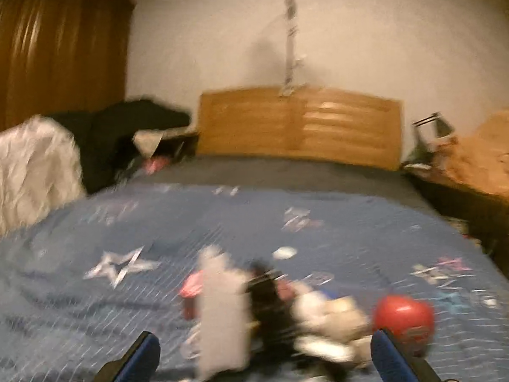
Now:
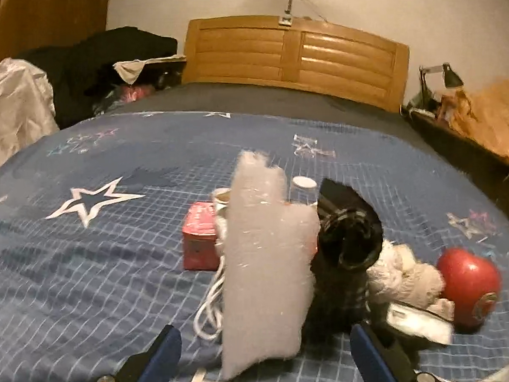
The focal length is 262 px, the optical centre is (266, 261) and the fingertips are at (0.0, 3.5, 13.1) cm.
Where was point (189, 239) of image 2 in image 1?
[188, 296]
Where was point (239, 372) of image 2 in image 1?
[208, 378]
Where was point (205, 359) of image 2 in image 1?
[188, 369]
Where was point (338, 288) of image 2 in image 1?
[271, 326]
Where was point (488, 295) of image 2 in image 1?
[413, 329]
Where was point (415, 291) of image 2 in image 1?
[340, 329]
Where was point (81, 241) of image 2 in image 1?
[111, 295]
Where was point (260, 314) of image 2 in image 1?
[216, 338]
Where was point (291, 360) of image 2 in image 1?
[243, 373]
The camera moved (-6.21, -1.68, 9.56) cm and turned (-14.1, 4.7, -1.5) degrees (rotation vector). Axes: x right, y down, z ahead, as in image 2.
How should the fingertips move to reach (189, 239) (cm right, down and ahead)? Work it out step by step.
Same point in image 1: (188, 296)
Lens distortion: too large to triangulate
Depth ≈ 20.8 cm
Right of the camera ≈ -6.4 cm
Down from the camera ≈ -1.8 cm
From the fingertips = (right, down, depth) − fingertips = (-6.4, -1.8, 20.8) − (0.0, 3.5, 13.1) = (-6.4, -5.3, 7.7) cm
Is that point where the fingertips would close? no
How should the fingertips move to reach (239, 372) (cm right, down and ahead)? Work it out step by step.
Same point in image 1: (208, 378)
Lens distortion: too large to triangulate
Depth ≈ 14.9 cm
Right of the camera ≈ -1.7 cm
Down from the camera ≈ 6.8 cm
From the fingertips = (right, down, depth) − fingertips = (-1.7, 6.8, 14.9) − (0.0, 3.5, 13.1) = (-1.7, 3.3, 1.8) cm
Is that point where the fingertips would close? no
